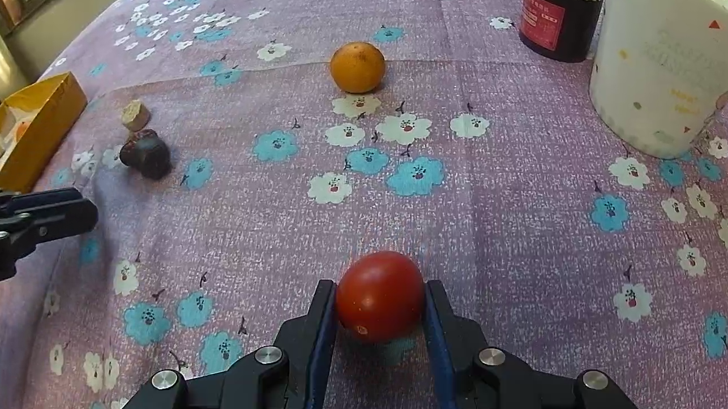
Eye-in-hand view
Estimate the camera's range to the smooth red tomato.
A: 19.6 cm
B: 5.3 cm
C: 10.2 cm
C
In the real world, how wide is the smooth red tomato?
A: 2.8 cm
B: 10.0 cm
C: 5.3 cm
A
